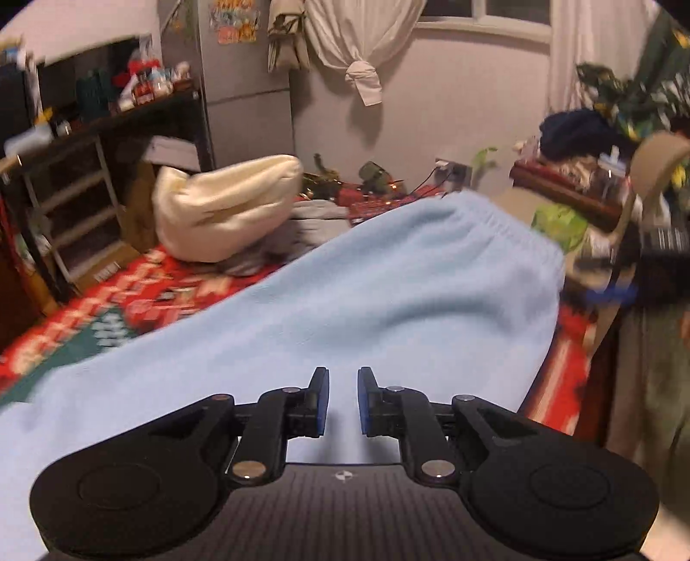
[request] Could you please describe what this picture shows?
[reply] A black two-fingered gripper is in front of a large piece of light blue fabric in a cluttered room, with a red patterned rug, a cream-coloured bundle and assorted household items behind it.
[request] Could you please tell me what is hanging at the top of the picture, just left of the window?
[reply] A white curtain tied in a knot
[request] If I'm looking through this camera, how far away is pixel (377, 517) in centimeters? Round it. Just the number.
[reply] 5
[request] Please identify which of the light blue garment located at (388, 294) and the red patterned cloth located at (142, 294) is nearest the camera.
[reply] light blue garment
